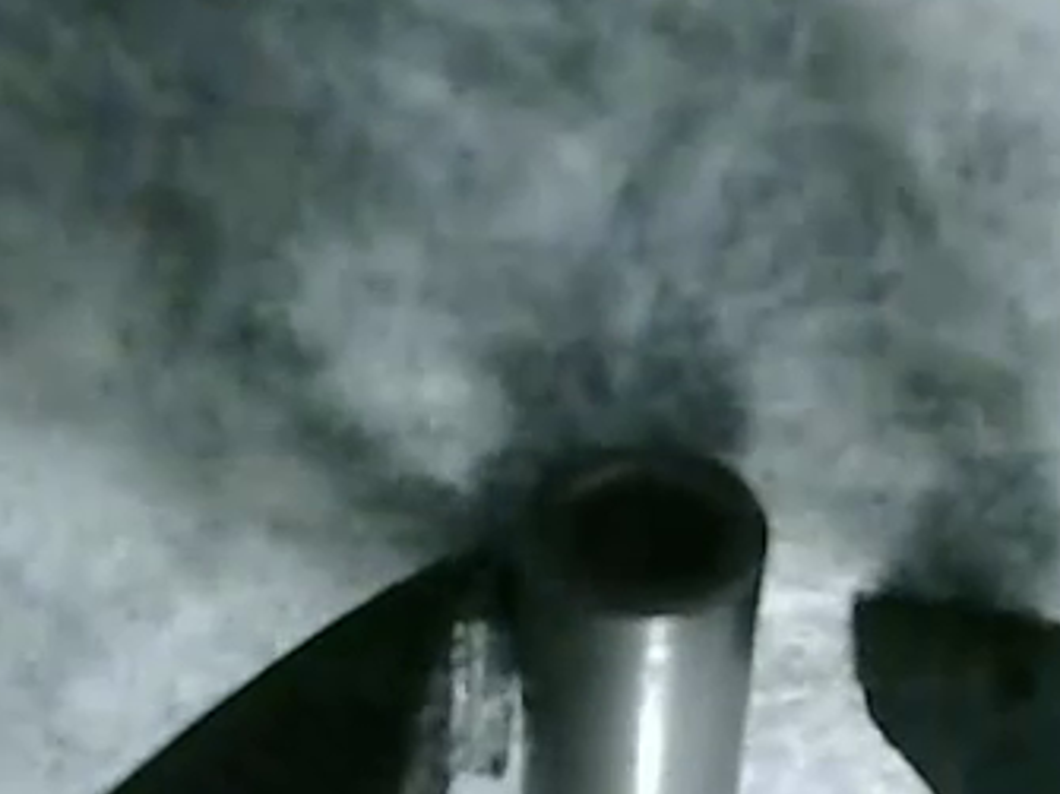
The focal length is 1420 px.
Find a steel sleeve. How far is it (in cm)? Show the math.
Position in the image: (634, 716)
Endpoints: (516, 666), (749, 694)
Span in pixels = sqrt((749 - 516)^2 + (694 - 666)^2) = 235 px
True span ≈ 1.7 cm
Depth = focal length * true span / span in pixels = 1420 * 1.7 / 235 = 10.3 cm
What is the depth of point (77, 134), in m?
0.09
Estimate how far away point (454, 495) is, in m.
0.10
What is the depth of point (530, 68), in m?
0.08
